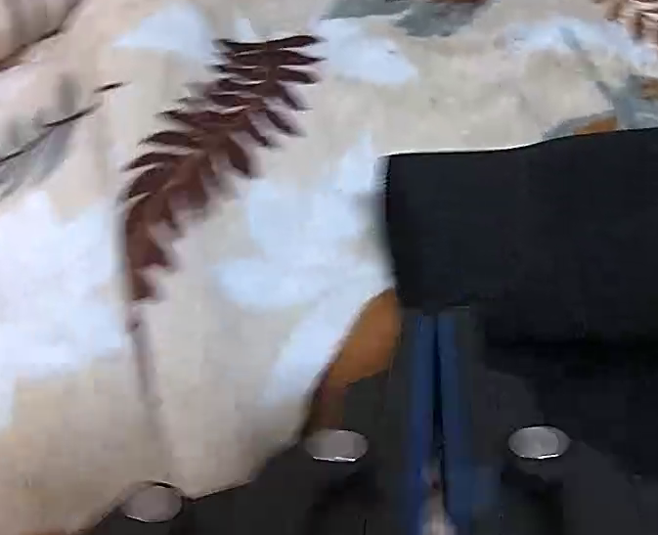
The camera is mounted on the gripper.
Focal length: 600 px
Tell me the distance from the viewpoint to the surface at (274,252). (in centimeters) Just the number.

22.6

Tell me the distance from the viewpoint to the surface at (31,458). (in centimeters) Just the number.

16.5

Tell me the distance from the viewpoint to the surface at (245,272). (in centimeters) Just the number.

21.8

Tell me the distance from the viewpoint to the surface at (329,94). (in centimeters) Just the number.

29.0

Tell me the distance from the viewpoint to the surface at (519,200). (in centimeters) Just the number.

20.4

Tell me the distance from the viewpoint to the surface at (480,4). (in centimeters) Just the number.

34.8

